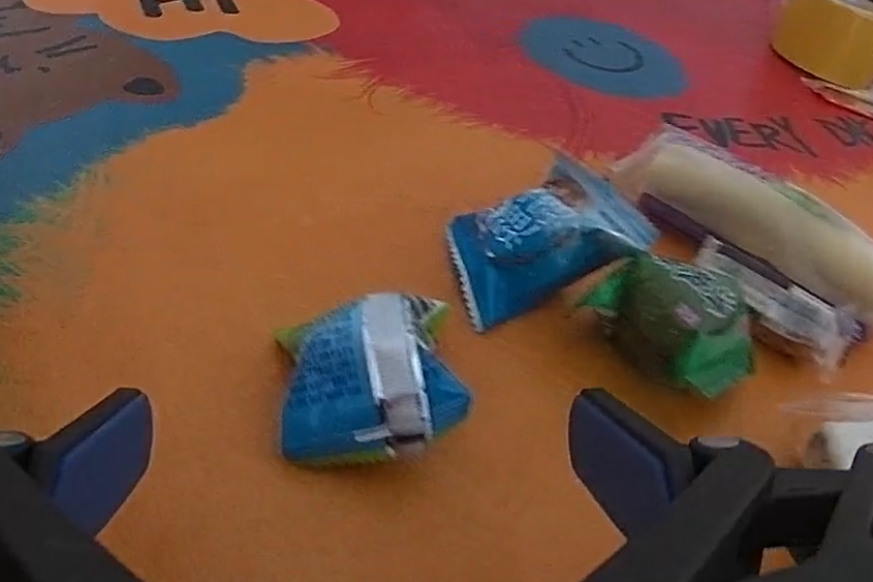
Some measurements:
the blue packet broader than 8cm
[A] Yes
[B] No
=> [B] No
